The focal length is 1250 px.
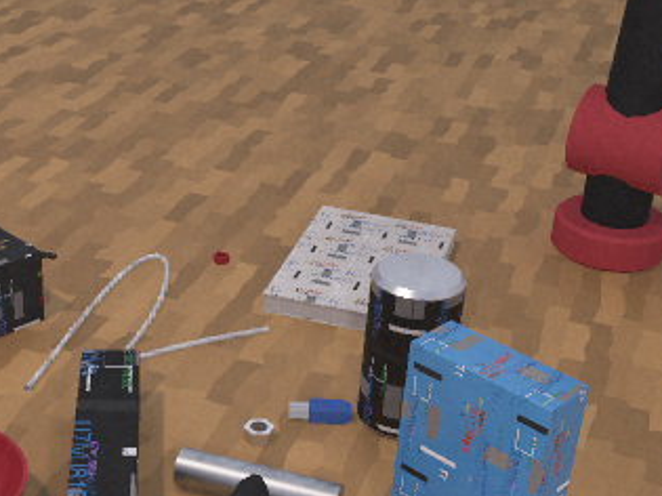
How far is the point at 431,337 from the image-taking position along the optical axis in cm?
68.4

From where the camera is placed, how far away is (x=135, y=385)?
853 mm

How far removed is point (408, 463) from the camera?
2.323 ft

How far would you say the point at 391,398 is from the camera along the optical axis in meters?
0.879

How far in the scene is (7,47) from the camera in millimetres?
1613

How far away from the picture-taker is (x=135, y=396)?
84.1 centimetres

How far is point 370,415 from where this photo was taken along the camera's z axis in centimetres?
89.5
